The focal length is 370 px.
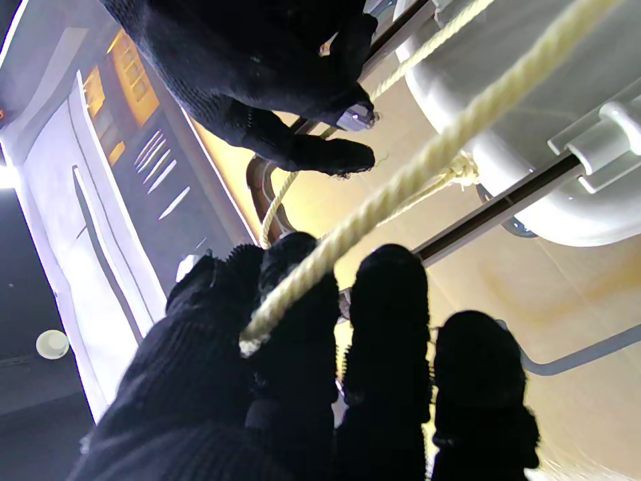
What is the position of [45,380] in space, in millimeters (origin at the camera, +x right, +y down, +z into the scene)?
(-1335, 676, 1629)

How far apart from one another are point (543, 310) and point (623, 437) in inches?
4.80

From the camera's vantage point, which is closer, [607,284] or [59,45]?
[607,284]

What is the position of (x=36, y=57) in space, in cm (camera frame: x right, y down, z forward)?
(-64.6, -41.6, 79.6)

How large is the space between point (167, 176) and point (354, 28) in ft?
1.50

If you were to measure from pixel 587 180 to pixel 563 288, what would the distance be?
0.23m

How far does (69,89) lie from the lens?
0.72 metres

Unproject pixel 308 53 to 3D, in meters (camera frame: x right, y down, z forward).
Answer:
(-0.005, -0.071, 0.142)

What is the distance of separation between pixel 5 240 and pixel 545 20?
100.37 inches

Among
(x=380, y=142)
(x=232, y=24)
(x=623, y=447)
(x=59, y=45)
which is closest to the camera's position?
(x=232, y=24)

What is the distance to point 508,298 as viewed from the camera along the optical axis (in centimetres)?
36.9

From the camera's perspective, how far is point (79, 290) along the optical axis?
2.146ft

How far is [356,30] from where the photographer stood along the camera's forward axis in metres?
0.18

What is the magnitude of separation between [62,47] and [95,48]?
12.9cm

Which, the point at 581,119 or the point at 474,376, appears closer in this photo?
the point at 474,376

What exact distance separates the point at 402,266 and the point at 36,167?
0.93 meters

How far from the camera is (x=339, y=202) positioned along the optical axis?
0.45m

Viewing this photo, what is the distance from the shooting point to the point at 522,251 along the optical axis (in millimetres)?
365

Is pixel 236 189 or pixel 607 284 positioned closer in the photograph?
pixel 607 284

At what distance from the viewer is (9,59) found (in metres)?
0.85

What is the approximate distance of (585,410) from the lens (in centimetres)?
33.8

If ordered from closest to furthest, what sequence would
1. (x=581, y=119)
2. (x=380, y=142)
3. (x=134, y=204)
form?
(x=581, y=119) → (x=380, y=142) → (x=134, y=204)

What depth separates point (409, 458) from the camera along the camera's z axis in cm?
10.3
